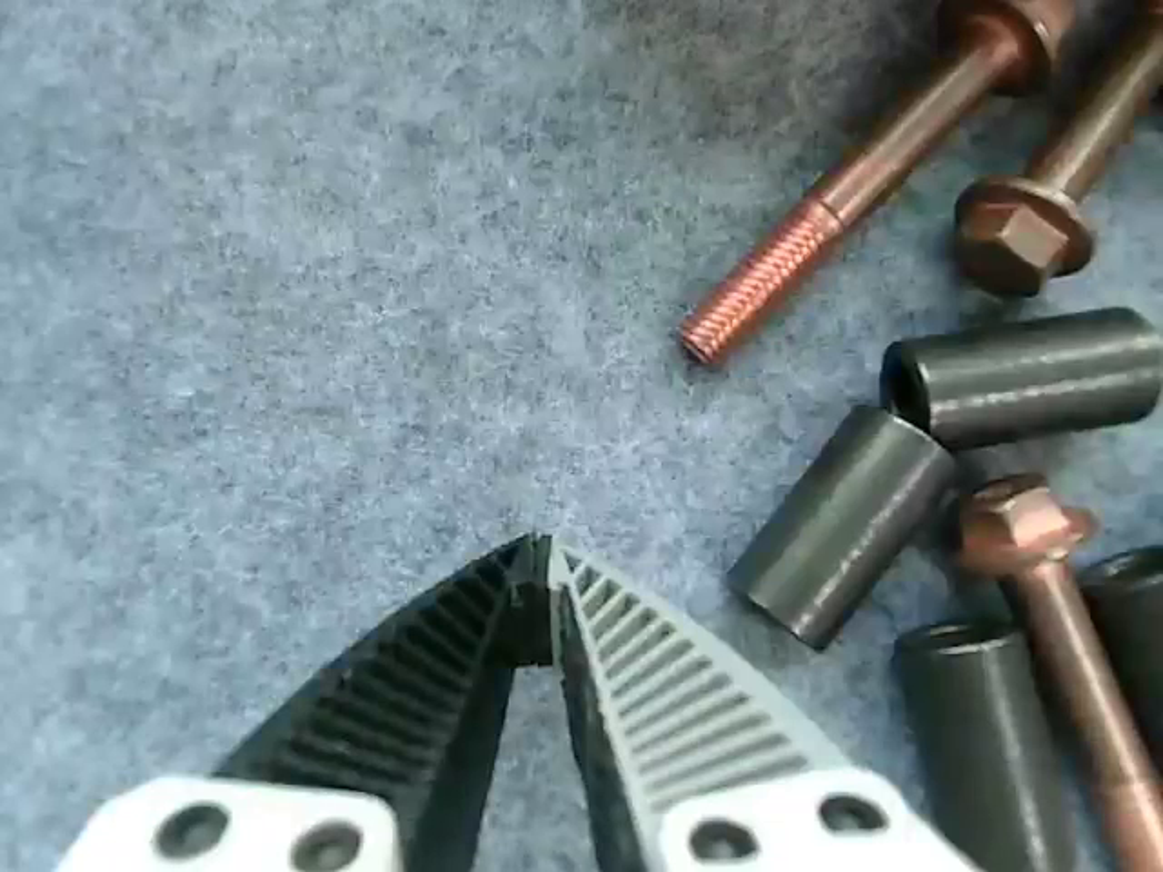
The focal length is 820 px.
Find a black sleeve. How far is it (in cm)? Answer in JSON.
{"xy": [845, 527], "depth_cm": 11.1}
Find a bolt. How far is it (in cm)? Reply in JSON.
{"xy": [854, 178], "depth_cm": 11.5}
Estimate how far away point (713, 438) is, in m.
0.123
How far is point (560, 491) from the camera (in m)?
0.123
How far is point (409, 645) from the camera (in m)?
0.099
